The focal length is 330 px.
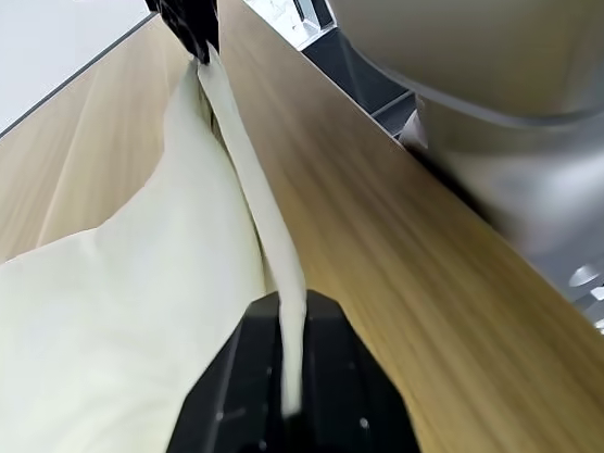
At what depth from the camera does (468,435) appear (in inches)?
3.65

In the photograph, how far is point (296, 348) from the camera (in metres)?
0.070

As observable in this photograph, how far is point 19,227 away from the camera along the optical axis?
32.8 centimetres

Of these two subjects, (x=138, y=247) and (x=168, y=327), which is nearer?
(x=168, y=327)

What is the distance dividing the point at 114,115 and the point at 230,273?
37.7 cm

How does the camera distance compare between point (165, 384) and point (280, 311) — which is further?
point (165, 384)

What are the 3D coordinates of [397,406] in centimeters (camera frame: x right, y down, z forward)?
(1.7, 3.2, 5.6)

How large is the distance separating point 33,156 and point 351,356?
0.569m

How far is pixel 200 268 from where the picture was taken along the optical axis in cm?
15.0

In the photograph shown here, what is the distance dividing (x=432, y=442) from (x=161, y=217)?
0.559 feet

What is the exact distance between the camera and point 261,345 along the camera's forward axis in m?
0.066

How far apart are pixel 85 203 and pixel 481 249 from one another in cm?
31.7

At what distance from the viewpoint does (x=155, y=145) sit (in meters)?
0.313

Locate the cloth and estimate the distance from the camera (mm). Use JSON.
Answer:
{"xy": [111, 336], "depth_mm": 149}

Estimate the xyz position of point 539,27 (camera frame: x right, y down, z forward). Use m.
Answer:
(0.053, -0.044, 0.080)

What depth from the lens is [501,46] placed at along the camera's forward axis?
0.293 feet

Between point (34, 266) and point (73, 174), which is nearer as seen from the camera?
point (34, 266)

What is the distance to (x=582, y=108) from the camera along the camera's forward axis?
0.309 feet
